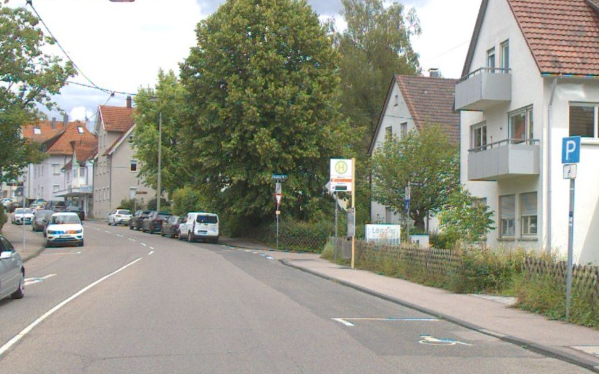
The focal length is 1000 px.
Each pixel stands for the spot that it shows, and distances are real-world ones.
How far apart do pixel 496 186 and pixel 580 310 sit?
22784 millimetres

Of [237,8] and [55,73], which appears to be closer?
[55,73]

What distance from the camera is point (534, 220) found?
124ft

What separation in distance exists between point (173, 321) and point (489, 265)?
8.74 m

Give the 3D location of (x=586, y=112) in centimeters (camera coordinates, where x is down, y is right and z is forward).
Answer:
(-276, 1111, 3819)

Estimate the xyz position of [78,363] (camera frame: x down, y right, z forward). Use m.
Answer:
(1.85, -2.42, 10.97)

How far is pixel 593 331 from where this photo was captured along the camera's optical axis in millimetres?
14287

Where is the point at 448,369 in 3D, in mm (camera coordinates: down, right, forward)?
(1904, 1630, 10777)

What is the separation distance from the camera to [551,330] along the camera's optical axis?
14540 mm

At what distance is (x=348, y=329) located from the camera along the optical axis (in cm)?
1457

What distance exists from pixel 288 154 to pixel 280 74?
15.9 feet

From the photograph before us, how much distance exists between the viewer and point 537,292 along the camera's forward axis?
1718 cm

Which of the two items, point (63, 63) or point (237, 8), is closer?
point (63, 63)

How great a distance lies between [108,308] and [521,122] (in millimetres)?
23448

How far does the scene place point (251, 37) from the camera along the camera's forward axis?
63.6 m

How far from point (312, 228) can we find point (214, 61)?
467 inches

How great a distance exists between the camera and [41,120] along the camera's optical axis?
55.5 meters

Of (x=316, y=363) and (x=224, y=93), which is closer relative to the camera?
(x=316, y=363)

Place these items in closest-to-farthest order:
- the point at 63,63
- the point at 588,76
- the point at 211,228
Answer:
the point at 588,76, the point at 63,63, the point at 211,228

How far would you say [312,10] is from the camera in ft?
210

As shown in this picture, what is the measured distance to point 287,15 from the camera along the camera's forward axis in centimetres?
6331

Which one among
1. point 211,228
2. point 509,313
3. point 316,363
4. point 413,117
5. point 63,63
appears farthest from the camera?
point 413,117

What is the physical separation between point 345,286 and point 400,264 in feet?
11.1
